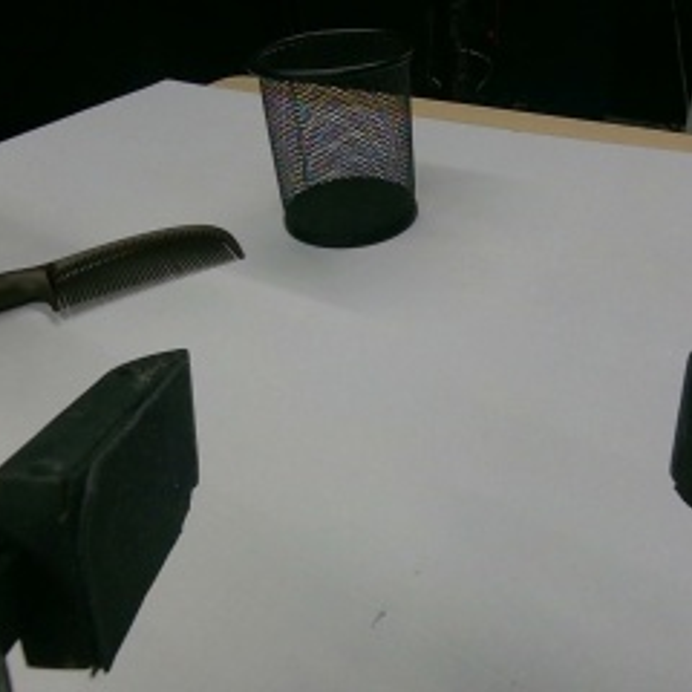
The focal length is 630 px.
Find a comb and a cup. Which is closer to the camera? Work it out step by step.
Comb: at (139, 260), depth: about 35.7 cm
Cup: at (333, 73), depth: about 29.8 cm
Depths: 29.8 < 35.7
Closer to the camera: cup
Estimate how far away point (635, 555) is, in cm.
19.8
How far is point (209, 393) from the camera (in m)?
0.27
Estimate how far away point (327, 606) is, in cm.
19.3
